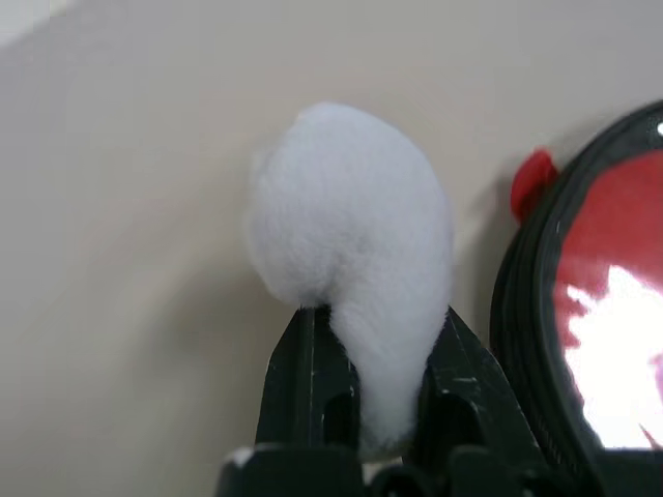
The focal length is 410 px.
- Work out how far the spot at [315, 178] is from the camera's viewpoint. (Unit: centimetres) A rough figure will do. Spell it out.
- Seven centimetres
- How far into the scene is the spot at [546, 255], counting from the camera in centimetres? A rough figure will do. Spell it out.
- Twelve centimetres
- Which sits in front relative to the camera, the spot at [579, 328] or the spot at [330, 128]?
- The spot at [330, 128]
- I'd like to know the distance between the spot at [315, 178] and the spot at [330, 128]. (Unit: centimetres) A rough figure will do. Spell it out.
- One centimetre
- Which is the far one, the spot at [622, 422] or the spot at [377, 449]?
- The spot at [622, 422]
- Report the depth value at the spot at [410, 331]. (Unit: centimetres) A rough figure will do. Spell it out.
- Six centimetres
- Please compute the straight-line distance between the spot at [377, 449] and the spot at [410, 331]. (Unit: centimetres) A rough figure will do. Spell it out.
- Two centimetres
